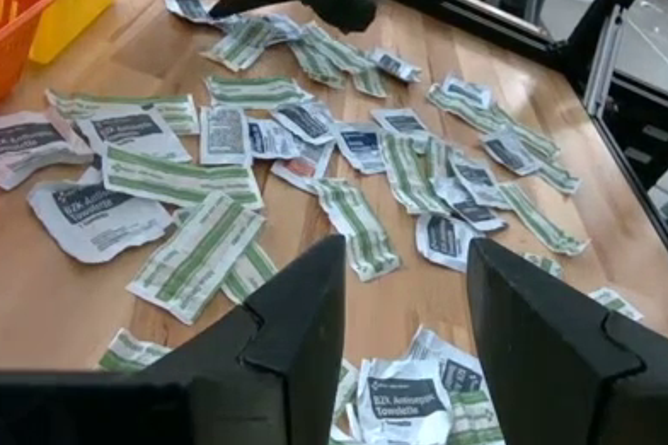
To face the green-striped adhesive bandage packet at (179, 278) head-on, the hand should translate 3.9 in to the left and 3.3 in down.
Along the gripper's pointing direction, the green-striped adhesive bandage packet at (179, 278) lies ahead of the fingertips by 5.5 in.
